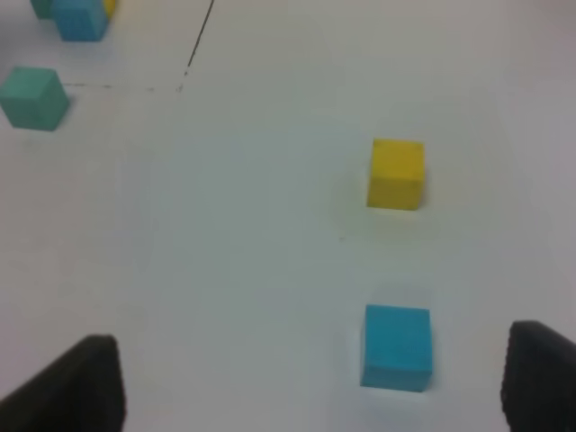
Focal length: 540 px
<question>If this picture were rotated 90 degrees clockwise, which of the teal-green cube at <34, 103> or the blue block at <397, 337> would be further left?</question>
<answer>The blue block.</answer>
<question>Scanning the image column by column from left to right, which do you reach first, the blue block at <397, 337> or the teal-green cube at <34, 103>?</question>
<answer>The teal-green cube.</answer>
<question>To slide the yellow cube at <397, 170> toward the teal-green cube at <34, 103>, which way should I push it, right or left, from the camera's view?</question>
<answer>Left.</answer>
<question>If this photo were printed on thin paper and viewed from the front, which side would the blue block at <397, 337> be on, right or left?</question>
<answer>Right.</answer>
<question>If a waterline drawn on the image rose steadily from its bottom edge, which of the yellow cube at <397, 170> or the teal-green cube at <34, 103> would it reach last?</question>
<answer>The teal-green cube.</answer>
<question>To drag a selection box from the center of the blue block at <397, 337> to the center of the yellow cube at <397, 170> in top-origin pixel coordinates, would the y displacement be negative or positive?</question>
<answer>Negative.</answer>
